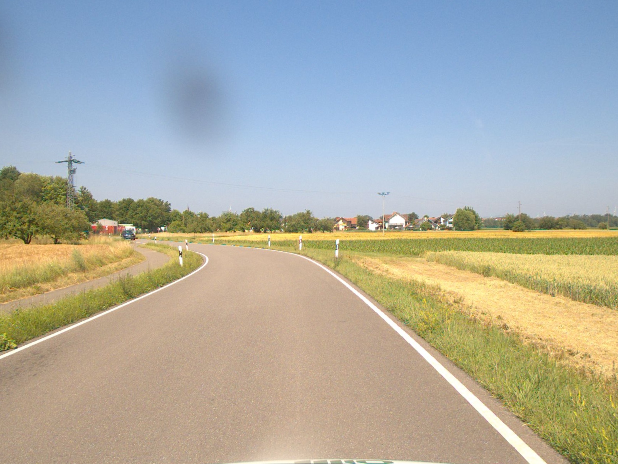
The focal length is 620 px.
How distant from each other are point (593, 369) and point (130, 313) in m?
8.72

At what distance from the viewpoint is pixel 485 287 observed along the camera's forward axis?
76.4 ft

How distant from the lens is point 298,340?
8641 mm

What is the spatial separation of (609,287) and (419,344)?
40.2 feet

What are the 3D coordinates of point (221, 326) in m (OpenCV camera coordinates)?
(-1.44, 1.47, 10.22)

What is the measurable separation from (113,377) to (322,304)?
657 cm

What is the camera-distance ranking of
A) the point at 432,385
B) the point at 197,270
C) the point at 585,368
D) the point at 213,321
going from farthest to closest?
the point at 197,270 → the point at 213,321 → the point at 585,368 → the point at 432,385

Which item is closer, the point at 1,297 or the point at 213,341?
the point at 213,341

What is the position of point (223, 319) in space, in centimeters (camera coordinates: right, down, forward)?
(-151, 146, 1097)

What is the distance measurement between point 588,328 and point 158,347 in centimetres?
893

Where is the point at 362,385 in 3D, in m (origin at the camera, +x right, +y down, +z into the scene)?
(0.53, 1.46, 6.25)

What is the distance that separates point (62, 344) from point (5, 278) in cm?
1250

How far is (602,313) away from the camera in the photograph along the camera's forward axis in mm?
15455

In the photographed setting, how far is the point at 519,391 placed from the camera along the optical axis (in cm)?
552

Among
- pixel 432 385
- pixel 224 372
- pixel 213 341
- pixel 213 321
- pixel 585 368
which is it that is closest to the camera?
pixel 432 385

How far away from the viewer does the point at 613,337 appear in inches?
464

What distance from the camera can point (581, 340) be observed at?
11256 millimetres

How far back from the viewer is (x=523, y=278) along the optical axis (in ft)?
79.8

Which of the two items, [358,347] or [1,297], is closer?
[358,347]

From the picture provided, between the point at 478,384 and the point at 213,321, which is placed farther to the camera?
the point at 213,321

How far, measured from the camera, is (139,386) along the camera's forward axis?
624 centimetres

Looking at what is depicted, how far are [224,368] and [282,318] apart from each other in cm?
387

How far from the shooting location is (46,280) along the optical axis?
23601 millimetres
